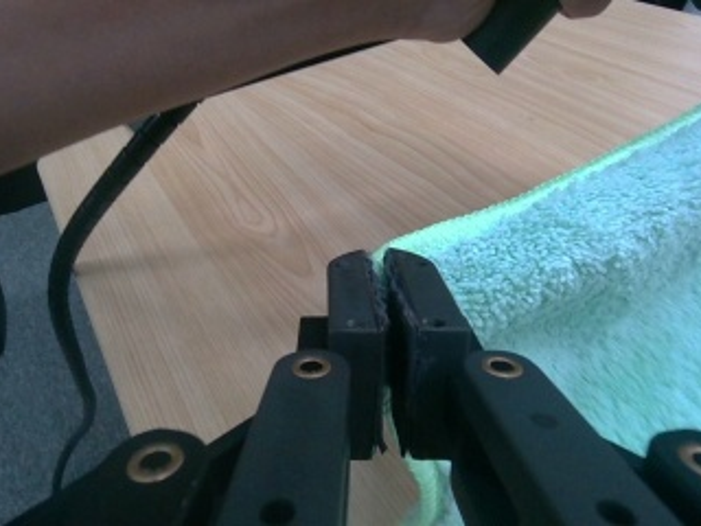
Which is nearest the camera out of the point at (42, 314) and the point at (502, 104)?
A: the point at (502, 104)
B: the point at (42, 314)
A
What's the depth of the point at (161, 332) in this frame?
A: 44.1 cm
B: 21.5 cm
B
Estimate how far from the lens the point at (193, 364) is.
A: 20.1 cm
B: 10.4 cm
A
Tell me the distance from the viewpoint to the point at (220, 358).
A: 28.6 cm
B: 20.4 cm
B
